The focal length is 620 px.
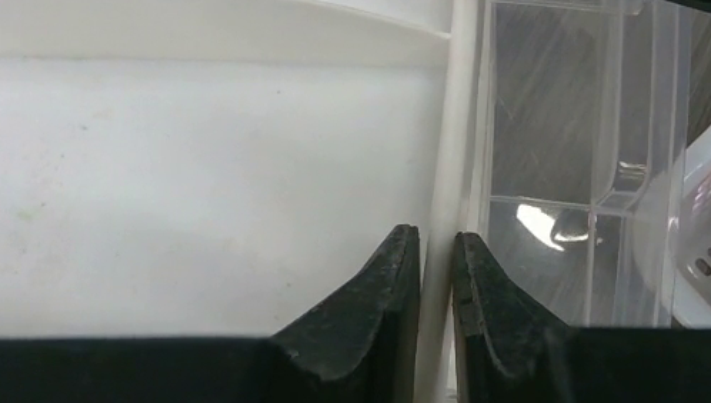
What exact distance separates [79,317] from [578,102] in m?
0.29

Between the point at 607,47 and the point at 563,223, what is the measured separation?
11.5 cm

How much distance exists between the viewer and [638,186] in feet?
1.11

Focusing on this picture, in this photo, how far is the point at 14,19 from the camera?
181mm

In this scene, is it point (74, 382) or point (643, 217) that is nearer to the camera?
point (74, 382)

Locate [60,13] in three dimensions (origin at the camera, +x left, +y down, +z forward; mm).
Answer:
(78, -51, 175)

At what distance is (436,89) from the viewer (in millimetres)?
167

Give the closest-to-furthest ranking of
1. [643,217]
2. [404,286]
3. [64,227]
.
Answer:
[404,286] → [64,227] → [643,217]

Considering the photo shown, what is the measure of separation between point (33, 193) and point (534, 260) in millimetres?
252

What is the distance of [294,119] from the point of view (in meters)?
0.18

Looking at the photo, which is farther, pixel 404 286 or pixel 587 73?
pixel 587 73

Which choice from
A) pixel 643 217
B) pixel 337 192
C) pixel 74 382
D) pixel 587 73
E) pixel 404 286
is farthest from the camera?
pixel 587 73

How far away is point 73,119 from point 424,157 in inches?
4.20

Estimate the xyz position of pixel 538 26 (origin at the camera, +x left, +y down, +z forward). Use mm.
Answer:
(-116, -111, 374)

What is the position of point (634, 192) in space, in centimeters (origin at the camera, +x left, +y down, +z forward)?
(-16.2, -0.5, 33.9)

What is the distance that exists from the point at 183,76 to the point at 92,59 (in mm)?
31

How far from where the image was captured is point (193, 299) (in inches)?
7.13

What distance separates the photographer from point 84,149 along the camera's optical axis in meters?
0.19

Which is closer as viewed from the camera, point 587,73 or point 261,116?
point 261,116

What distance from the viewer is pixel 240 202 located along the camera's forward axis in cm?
17.8

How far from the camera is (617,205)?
13.39 inches

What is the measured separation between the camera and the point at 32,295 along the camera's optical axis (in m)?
0.19

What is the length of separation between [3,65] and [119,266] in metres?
0.07
